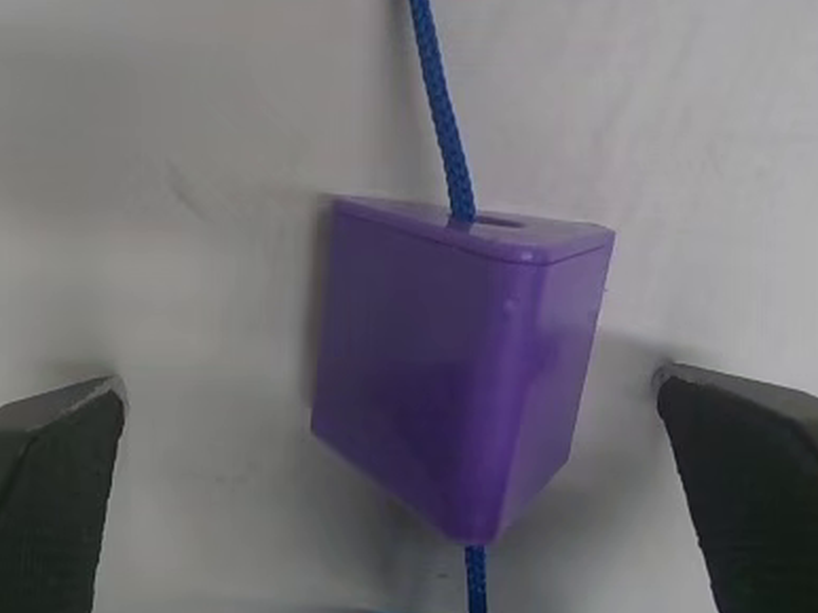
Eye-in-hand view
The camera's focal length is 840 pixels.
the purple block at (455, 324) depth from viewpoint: 7.8 centimeters
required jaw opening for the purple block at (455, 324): 2.8 centimeters
